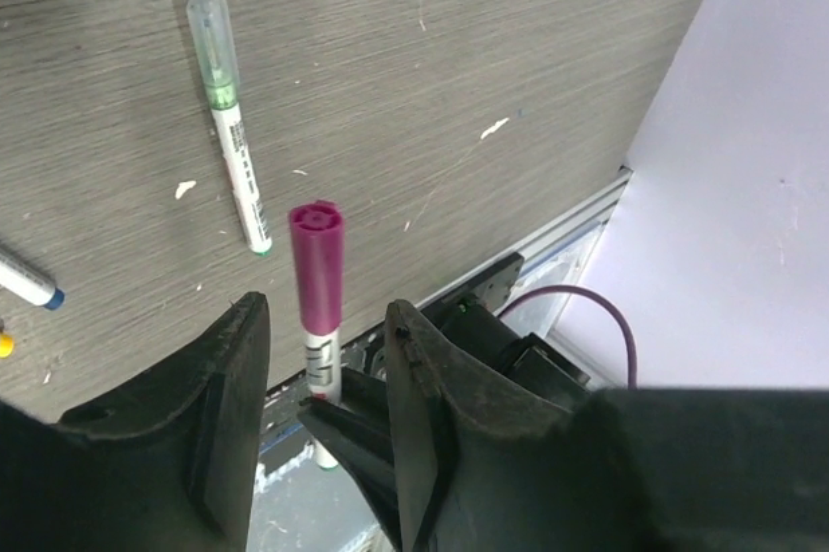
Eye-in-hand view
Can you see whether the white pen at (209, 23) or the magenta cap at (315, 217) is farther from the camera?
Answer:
The white pen, I'd say.
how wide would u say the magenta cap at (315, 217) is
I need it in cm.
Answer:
Somewhere near 1.1 cm.
